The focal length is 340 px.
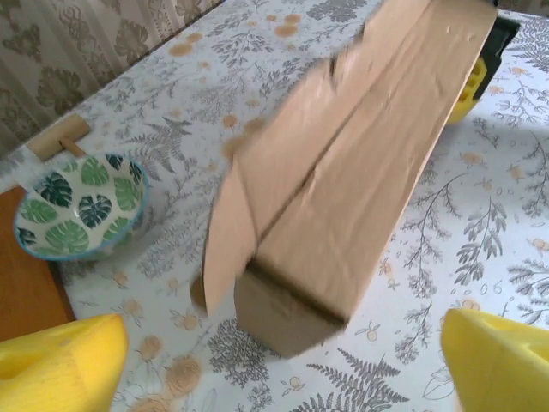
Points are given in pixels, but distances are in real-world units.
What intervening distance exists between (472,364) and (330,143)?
4.47 inches

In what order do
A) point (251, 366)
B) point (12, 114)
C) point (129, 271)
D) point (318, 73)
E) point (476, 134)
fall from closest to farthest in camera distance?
point (318, 73)
point (251, 366)
point (129, 271)
point (476, 134)
point (12, 114)

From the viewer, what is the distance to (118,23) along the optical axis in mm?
509

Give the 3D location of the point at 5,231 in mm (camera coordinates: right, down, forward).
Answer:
(-283, 26, 344)

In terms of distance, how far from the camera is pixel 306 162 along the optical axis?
0.151 meters

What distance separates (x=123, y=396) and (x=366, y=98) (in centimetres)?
28.4

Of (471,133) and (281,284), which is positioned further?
(471,133)

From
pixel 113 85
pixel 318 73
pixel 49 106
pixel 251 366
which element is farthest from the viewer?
pixel 113 85

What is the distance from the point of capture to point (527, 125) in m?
0.398

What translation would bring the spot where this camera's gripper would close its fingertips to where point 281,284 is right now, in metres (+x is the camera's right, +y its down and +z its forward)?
(0.000, -0.002, 0.045)

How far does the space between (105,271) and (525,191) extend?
1.430 ft

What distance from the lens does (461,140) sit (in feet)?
1.290

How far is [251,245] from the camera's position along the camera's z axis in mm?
133

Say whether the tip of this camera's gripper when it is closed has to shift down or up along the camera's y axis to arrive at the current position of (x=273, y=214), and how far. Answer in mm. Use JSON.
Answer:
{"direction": "up", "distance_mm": 31}

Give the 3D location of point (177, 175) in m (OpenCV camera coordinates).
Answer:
(-0.119, -0.037, 0.395)

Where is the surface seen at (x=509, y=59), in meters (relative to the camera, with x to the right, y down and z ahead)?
(0.335, -0.211, 0.476)

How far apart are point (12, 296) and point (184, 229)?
0.163 metres

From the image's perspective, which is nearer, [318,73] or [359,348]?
[318,73]

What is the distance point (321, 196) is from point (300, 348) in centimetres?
11.1

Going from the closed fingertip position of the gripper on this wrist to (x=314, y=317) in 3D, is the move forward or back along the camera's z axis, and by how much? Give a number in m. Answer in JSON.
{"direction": "forward", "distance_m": 0.049}

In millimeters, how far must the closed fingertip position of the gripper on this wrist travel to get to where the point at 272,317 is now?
89

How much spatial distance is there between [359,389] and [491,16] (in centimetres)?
30.7

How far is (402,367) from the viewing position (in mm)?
260

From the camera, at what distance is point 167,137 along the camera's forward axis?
0.434 metres

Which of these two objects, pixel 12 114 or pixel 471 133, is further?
pixel 12 114

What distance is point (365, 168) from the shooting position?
0.165m

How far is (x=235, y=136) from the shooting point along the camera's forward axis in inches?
16.76
